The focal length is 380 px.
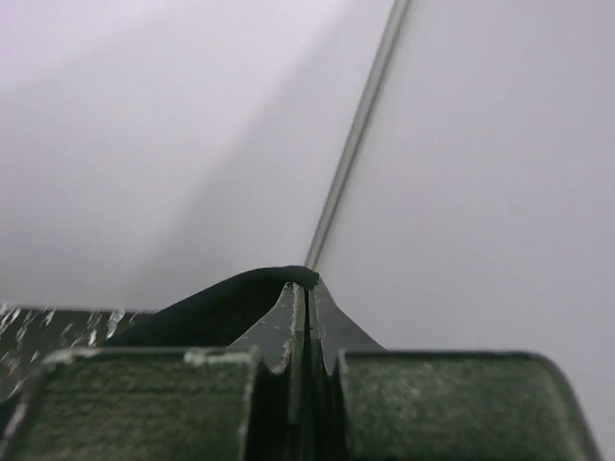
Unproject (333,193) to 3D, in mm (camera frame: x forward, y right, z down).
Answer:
(810, 49, -88)

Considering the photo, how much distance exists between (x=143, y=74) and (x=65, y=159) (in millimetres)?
212

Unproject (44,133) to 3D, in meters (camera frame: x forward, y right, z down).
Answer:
(0.627, -0.449, -0.170)

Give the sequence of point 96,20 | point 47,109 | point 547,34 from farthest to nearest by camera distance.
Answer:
point 47,109 > point 96,20 > point 547,34

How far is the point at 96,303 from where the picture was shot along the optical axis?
0.869m

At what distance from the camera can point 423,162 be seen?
22.74 inches

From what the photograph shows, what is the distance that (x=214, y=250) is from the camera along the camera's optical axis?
2.791 ft

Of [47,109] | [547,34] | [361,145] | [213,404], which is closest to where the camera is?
[213,404]

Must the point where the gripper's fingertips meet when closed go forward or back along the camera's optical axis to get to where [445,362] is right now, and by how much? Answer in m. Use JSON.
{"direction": "back", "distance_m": 0.116}

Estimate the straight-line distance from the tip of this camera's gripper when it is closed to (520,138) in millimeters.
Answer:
394

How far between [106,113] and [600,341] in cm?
73.7

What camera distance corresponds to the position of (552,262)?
379 mm

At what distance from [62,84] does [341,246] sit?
565mm

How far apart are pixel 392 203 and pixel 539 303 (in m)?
0.298

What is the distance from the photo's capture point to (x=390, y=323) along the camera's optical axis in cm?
59.3

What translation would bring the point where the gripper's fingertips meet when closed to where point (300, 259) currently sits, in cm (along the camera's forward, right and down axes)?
(77.7, -2.5, 4.2)

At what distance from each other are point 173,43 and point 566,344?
0.662m

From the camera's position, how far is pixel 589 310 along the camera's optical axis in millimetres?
341

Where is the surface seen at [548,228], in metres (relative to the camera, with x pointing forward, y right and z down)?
(0.388, 0.247, -0.007)

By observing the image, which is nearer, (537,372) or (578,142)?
(537,372)

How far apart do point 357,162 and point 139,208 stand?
44.8 cm

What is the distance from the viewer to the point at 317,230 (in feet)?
2.861

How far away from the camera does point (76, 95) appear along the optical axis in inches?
23.78

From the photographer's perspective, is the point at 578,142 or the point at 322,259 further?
the point at 322,259

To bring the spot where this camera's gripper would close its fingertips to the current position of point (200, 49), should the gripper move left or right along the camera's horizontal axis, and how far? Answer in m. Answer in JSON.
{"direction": "left", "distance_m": 0.178}

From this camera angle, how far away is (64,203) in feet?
2.316

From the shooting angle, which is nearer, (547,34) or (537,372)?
(537,372)
